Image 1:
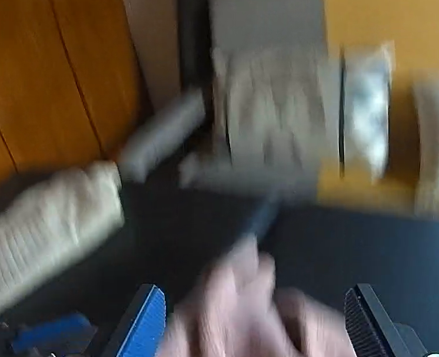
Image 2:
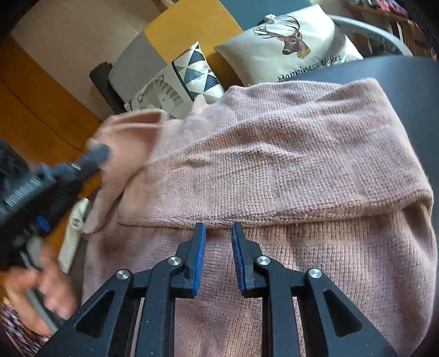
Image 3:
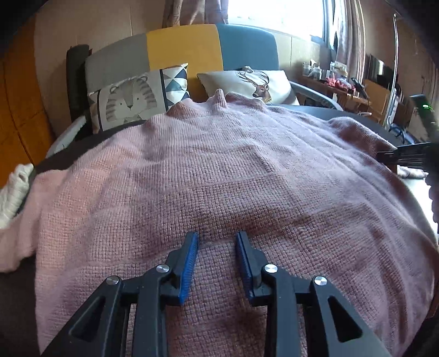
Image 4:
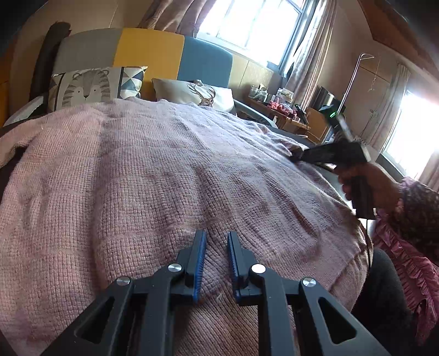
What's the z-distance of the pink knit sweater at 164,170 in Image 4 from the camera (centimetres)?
It's 16.4 cm away.
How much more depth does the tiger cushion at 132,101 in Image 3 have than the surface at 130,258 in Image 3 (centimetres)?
The gap is 49.0 cm.
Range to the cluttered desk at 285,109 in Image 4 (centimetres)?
Depth: 116.5 cm.
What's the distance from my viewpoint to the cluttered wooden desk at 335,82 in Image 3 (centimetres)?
I'd estimate 76.7 cm.
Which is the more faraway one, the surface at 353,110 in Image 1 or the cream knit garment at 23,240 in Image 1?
The surface at 353,110 in Image 1 lies farther out.
